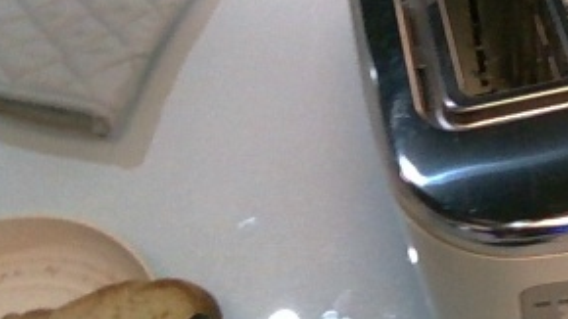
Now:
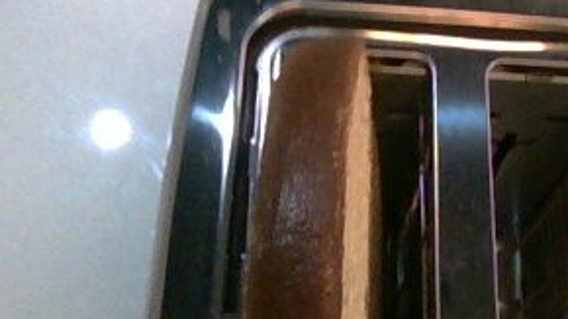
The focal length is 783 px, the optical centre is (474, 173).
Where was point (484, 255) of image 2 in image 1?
out of view
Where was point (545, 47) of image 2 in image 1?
out of view
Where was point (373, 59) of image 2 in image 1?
out of view
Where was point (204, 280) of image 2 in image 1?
out of view
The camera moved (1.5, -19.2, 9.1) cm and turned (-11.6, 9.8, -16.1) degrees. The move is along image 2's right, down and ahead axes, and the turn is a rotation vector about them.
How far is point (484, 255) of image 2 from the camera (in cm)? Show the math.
Same point in image 1: out of view, so can't triangulate
Depth ≈ 22.4 cm
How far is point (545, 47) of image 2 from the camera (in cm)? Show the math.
Same point in image 1: out of view, so can't triangulate
Depth ≈ 25.9 cm
